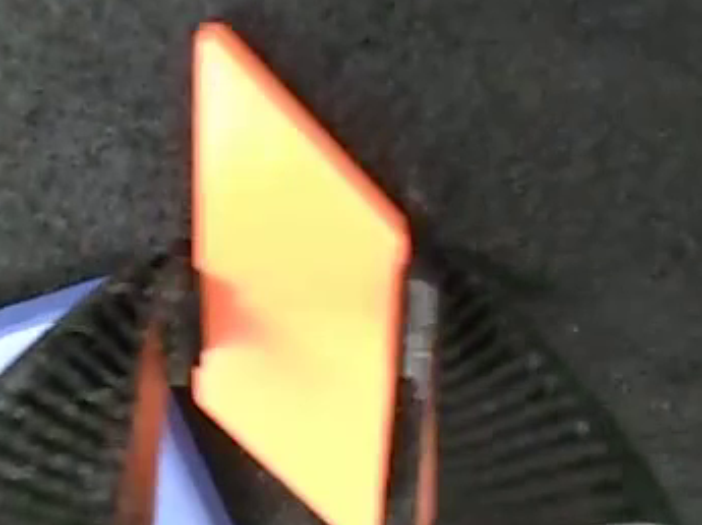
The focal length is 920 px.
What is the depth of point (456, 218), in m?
0.119
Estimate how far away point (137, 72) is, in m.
0.114
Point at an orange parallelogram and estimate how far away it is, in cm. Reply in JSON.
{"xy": [289, 224], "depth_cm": 11.7}
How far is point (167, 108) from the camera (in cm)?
11.5
